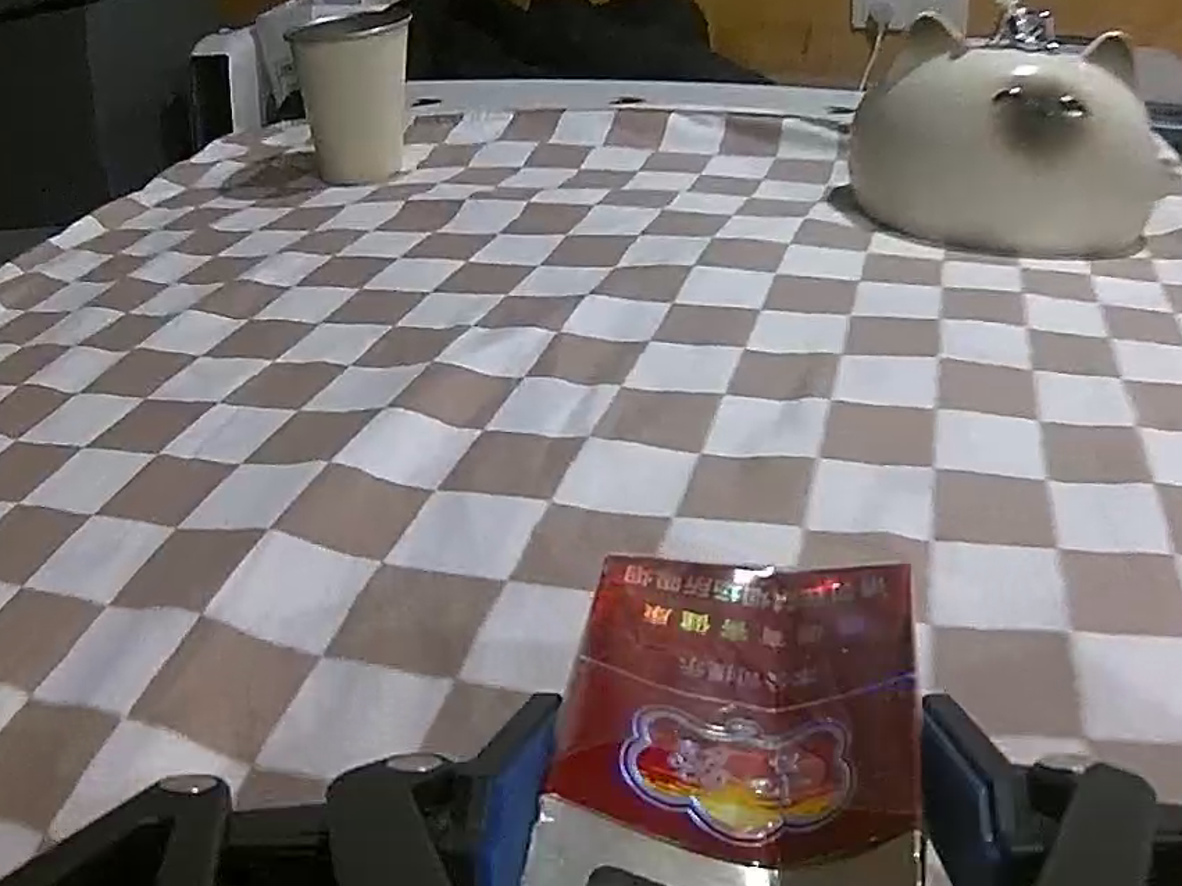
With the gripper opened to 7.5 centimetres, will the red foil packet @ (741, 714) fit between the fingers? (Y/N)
Y
